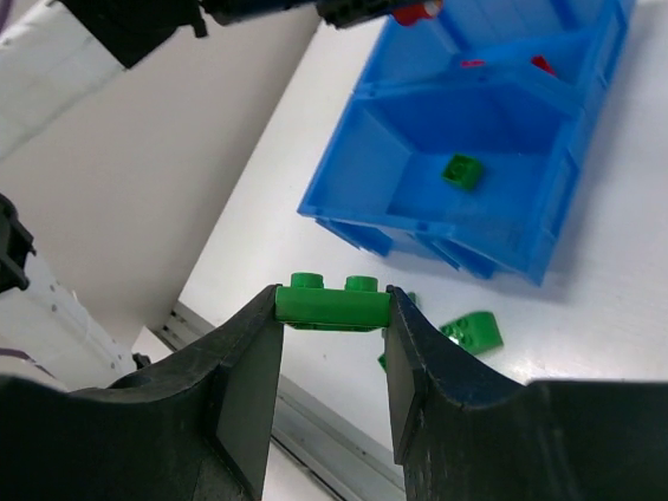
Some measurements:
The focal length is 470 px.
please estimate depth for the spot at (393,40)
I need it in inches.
20.8 inches.

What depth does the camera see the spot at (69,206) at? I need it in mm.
766 millimetres.

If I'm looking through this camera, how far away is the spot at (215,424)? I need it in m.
0.077 metres.

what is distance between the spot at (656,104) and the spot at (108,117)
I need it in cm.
77.1 centimetres.

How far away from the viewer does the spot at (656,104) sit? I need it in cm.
38.5 centimetres.

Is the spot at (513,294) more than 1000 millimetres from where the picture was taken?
No.

